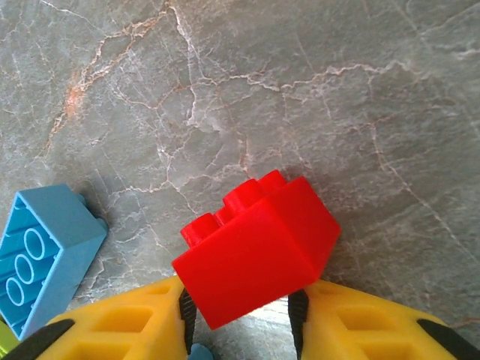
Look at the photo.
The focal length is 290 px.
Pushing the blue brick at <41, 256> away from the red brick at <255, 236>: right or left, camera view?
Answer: left
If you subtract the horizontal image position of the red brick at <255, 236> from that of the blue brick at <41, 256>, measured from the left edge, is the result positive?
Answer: no
